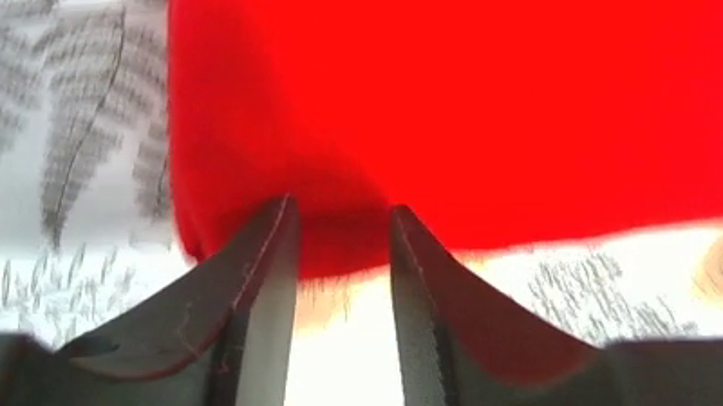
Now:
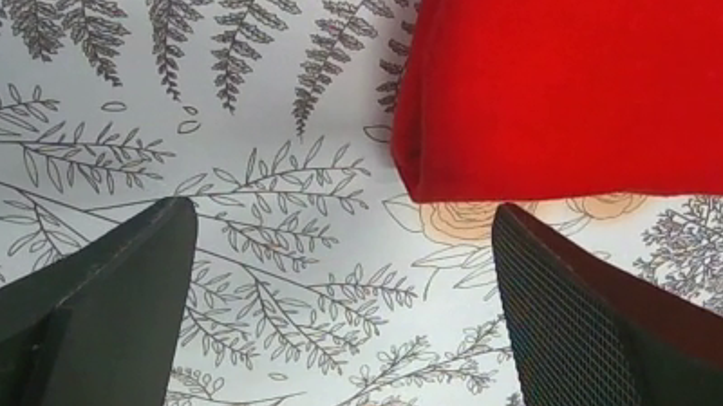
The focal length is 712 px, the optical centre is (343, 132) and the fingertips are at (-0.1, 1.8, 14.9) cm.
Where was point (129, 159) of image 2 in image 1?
out of view
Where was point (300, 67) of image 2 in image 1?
[40, 187]
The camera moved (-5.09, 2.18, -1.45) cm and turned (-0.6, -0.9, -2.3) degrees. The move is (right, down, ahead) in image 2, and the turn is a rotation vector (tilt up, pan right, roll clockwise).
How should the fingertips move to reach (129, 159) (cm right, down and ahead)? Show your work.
Same point in image 1: out of view, so can't triangulate
Depth by eye: about 16.2 cm
Right of the camera = (x - centre x) * depth / focal length = (129 - 343) * 16.2 / 712 = -4.9 cm
Down from the camera = (y - centre y) * depth / focal length = (159 - 132) * 16.2 / 712 = 0.6 cm
Offset = (right, down, depth) - fingertips = (-4.9, 0.6, 16.2) - (-0.1, 1.8, 14.9) = (-4.8, -1.2, 1.3) cm
Would closing now pinch that exact spot? no
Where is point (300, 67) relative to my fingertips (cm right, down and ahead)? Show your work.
Same point in image 1: (40, 187)
Lens distortion: small
Without the rotation = (40, 187) rotated by (0.6, 0.9, 2.3) degrees = (52, 167)
Shift in x = 52 - 300 = -248 px
Pixels from centre = 52 - 343 = -291 px
Depth = (focal length * move right - pixels from centre * move ahead) / shift = (712 * (-5.09) - (-291) * (-1.45)) / (-248) = (-3624.08 - 421.95) / (-248) = -4046.03 / (-248) = 16.3 cm
Right of the camera = (x - centre x) * depth / focal length = (300 - 343) * 16.3 / 712 = -1.0 cm
Down from the camera = (y - centre y) * depth / focal length = (67 - 132) * 16.3 / 712 = -1.5 cm
Offset = (right, down, depth) - fingertips = (-1.0, -1.5, 16.3) - (-0.1, 1.8, 14.9) = (-0.9, -3.3, 1.4) cm
Would closing now pinch that exact spot? no
